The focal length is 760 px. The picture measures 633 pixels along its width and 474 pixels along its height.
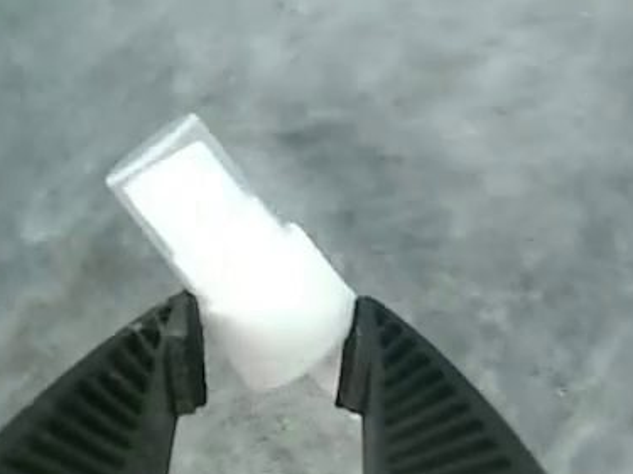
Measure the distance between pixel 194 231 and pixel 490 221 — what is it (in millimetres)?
74

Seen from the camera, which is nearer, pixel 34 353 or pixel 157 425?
pixel 157 425

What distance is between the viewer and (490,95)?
0.165m

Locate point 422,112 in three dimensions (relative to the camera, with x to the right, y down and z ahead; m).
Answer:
(0.023, -0.027, 0.165)

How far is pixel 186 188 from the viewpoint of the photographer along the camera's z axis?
126 mm

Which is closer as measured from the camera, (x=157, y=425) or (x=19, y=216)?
(x=157, y=425)

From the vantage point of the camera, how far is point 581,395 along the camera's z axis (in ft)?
0.593

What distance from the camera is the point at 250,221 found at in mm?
122

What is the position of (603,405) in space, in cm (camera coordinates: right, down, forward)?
(6.5, 3.8, 18.2)

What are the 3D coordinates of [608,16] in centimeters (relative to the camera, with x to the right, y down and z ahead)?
(6.1, -4.7, 16.2)

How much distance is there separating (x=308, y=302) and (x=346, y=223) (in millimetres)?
49

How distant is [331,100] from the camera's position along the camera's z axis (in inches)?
6.43

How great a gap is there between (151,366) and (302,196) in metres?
0.064

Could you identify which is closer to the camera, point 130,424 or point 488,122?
point 130,424

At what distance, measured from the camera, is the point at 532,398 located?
180 millimetres

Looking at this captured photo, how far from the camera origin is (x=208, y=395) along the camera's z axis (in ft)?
0.583

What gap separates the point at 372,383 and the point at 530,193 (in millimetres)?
75

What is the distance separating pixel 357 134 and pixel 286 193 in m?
0.020

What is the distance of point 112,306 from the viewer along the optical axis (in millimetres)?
172

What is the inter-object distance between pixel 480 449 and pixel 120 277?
0.097 m

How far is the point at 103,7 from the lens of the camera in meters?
0.157
